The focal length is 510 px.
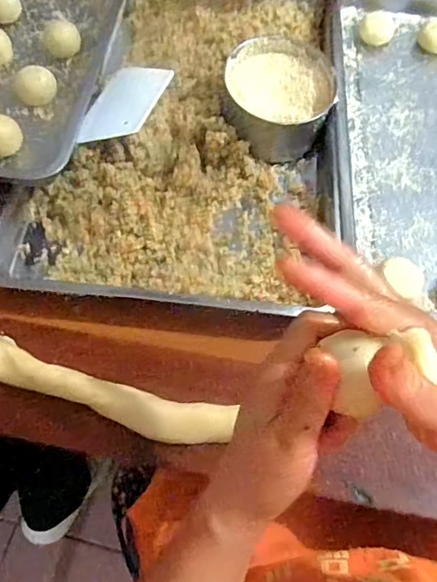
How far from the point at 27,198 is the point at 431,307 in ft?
1.59

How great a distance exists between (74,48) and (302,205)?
0.38 meters

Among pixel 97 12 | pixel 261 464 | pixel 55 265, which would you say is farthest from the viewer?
pixel 97 12

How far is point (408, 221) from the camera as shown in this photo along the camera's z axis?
24.64 inches

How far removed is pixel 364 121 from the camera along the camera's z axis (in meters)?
0.71

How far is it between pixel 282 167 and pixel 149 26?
329 millimetres

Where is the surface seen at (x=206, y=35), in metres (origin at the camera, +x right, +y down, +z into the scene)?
(-0.018, -0.368, 0.734)

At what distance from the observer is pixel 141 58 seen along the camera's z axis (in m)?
0.76

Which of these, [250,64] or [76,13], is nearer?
[250,64]

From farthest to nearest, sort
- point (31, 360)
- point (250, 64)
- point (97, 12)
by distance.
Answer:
point (97, 12) → point (250, 64) → point (31, 360)

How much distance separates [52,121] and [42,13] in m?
0.23

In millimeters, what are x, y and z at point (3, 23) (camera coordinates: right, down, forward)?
(-302, -376, 711)

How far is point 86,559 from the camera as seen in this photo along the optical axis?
1.02 metres

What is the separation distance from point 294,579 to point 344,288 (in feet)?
1.06

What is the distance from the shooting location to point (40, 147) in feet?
2.01

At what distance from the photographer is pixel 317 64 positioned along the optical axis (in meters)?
0.66

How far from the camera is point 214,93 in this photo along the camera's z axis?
0.68 meters

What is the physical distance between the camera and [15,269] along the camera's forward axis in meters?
0.57

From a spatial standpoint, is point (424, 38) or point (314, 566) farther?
point (424, 38)

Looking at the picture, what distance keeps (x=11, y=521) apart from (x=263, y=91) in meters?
0.94

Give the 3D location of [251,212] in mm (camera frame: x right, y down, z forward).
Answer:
(41, -98, 634)

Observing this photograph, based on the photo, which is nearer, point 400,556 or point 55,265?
point 400,556

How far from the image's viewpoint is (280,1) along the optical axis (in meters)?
0.80
